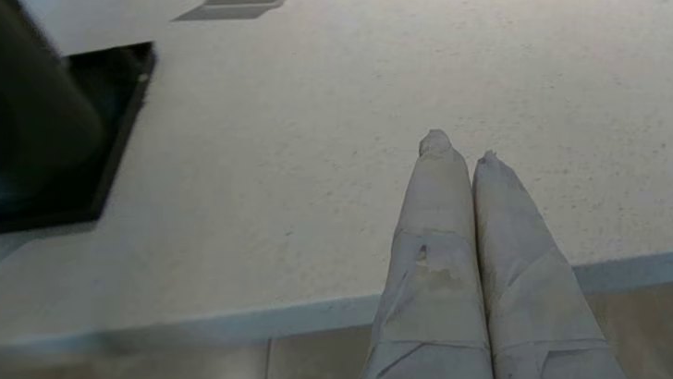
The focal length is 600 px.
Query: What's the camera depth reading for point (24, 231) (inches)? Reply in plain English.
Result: The camera is separated from point (24, 231) by 21.1 inches.
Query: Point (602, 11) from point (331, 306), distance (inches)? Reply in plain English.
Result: The actual distance between point (602, 11) and point (331, 306) is close to 15.8 inches.
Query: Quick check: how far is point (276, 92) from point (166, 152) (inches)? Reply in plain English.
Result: The distance separating point (276, 92) and point (166, 152) is roughly 4.6 inches.
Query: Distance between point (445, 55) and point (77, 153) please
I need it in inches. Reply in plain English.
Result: Measured point to point, point (445, 55) and point (77, 153) are 13.5 inches apart.
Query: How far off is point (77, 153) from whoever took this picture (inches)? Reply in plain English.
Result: The range from the camera to point (77, 153) is 21.4 inches.
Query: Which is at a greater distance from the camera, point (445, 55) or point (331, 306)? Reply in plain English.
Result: In this photo, of point (445, 55) and point (331, 306), the more distant one is point (445, 55).
